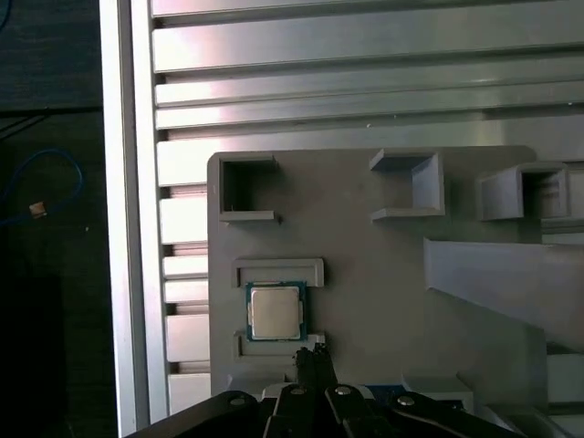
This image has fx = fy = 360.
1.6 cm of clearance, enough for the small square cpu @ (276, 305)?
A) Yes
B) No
B
